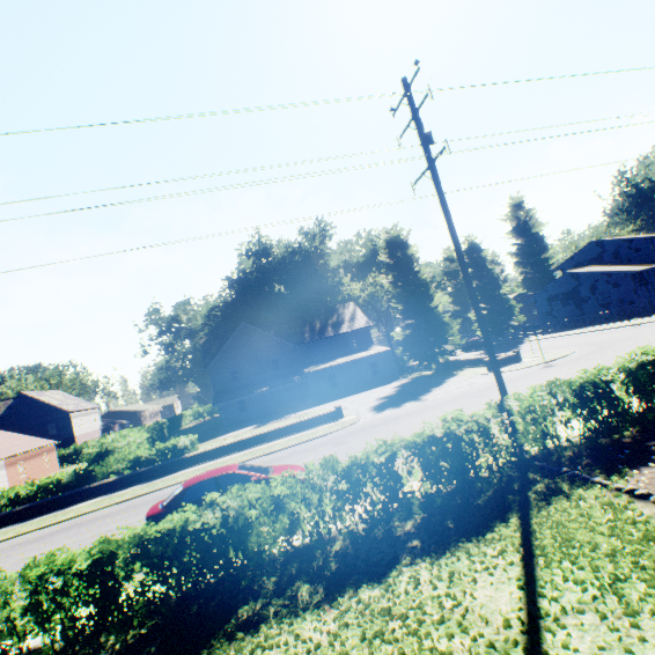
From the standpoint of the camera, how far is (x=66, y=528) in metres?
16.2

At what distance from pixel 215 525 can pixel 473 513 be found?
17.8 ft

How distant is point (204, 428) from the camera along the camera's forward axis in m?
46.8

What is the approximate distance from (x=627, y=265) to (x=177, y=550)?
57096mm

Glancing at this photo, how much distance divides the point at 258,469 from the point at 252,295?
51110mm

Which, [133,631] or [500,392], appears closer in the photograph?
[133,631]

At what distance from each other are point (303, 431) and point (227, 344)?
22.1 meters

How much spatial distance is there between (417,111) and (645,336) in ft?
76.3

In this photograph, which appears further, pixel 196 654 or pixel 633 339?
pixel 633 339

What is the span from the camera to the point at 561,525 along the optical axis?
21.8ft

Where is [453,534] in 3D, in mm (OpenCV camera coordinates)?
(2513, 4165, 7444)

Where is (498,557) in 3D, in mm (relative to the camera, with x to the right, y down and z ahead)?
(2902, 3928, 6324)

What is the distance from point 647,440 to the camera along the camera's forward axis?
30.5ft

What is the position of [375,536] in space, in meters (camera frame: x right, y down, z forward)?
(1.05, 4.62, 8.14)

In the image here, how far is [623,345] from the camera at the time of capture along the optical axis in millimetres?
23321

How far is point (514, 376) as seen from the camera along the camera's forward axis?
2292 cm

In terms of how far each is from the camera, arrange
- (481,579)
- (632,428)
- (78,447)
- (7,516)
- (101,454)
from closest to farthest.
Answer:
1. (481,579)
2. (632,428)
3. (7,516)
4. (101,454)
5. (78,447)

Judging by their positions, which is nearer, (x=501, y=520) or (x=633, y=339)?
(x=501, y=520)

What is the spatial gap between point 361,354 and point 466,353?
54.2 feet

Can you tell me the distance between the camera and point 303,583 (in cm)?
710

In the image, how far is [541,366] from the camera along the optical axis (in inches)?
945

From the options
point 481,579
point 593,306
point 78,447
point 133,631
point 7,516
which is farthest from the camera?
point 78,447

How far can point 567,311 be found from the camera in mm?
46507
